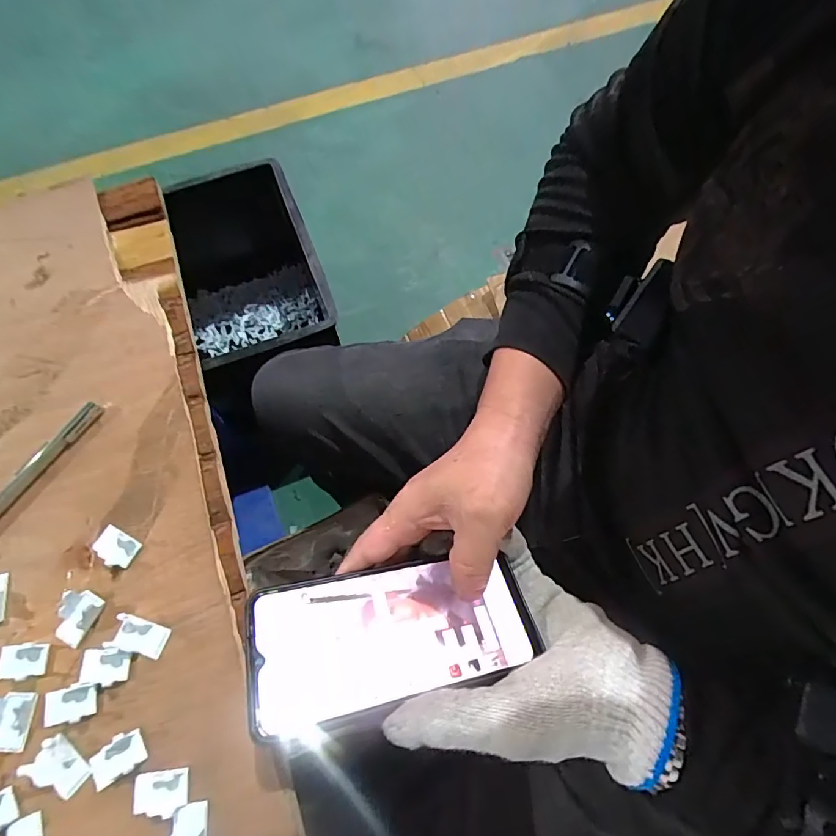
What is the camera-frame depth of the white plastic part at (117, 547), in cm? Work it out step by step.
Edge pixels: (98, 536), (132, 561)
Actual size across the view: about 2.8 cm
Apparent size = sqrt((132 - 98)^2 + (561 - 536)^2) = 42 px
Focal length: about 470 px
Distance from the camera = focal length * actual size / apparent size = 470 * 2.8 / 42 = 31.3 cm
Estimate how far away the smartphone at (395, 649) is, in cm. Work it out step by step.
Edge pixels: (247, 683), (536, 626)
Actual size across the view: about 17.3 cm
Apparent size = sqrt((536 - 247)^2 + (683 - 626)^2) = 295 px
Distance from the camera = focal length * actual size / apparent size = 470 * 17.3 / 295 = 27.6 cm
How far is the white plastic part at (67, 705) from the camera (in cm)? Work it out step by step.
Edge pixels: (43, 709), (97, 700)
Actual size across the view: about 3.2 cm
Apparent size = sqrt((97 - 43)^2 + (709 - 700)^2) = 55 px
Distance from the camera = focal length * actual size / apparent size = 470 * 3.2 / 55 = 27.3 cm
